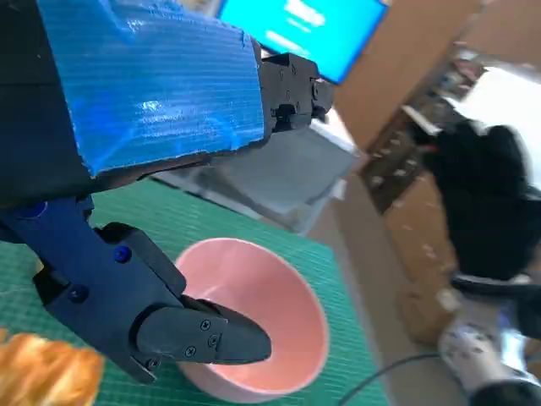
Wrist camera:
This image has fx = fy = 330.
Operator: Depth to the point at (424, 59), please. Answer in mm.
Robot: 3169 mm
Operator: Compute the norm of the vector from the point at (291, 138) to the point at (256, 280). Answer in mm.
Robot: 757 mm
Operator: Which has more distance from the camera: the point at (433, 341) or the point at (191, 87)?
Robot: the point at (433, 341)
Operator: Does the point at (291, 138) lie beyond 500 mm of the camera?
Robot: yes
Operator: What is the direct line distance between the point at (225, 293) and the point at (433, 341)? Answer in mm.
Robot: 1862 mm
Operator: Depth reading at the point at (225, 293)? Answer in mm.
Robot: 453 mm
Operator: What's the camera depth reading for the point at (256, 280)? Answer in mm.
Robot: 458 mm
